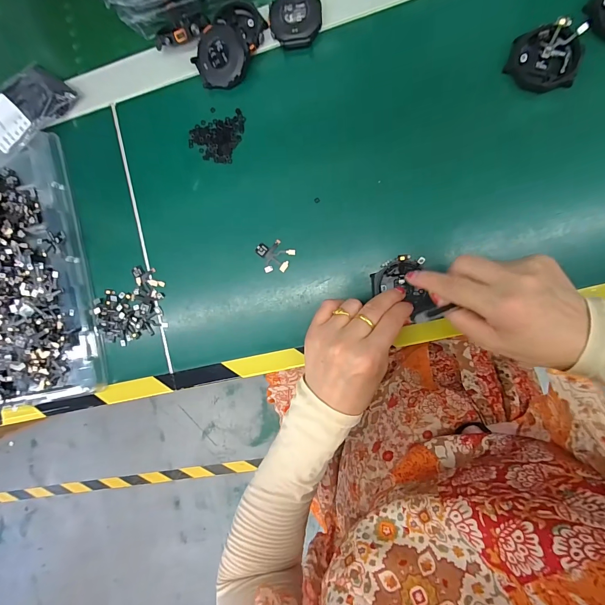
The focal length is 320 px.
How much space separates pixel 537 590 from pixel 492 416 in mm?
218

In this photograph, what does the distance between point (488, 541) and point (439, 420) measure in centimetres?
18.5

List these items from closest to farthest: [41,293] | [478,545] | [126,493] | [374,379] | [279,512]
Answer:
[478,545] < [374,379] < [279,512] < [41,293] < [126,493]

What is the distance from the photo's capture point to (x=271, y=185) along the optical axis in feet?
1.01

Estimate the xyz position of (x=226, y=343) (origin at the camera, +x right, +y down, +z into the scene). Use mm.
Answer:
(-76, 41, 319)

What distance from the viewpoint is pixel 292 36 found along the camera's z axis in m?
0.29

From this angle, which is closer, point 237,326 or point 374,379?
point 374,379

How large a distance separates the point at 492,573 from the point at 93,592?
5.510 ft

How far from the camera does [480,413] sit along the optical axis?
362 millimetres

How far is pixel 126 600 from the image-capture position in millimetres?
1198

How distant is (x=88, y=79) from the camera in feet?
1.11

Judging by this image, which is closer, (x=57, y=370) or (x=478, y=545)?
(x=478, y=545)

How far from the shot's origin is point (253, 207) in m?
0.31

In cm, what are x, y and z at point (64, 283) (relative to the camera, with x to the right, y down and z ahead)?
(-24.4, -2.0, 32.9)

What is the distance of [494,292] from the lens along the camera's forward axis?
0.22 meters

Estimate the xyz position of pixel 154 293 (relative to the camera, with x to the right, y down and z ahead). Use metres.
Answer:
(-0.150, -0.009, 0.326)

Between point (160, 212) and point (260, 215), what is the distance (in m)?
0.10

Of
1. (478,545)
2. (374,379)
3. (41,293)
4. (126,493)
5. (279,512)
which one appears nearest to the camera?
(478,545)

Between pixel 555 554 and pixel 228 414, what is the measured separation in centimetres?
106.6

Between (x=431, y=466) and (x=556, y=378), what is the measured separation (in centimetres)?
15.0

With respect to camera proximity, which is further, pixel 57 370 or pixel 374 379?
pixel 57 370

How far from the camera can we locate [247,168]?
31.1 centimetres

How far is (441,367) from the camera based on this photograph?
43.2 centimetres
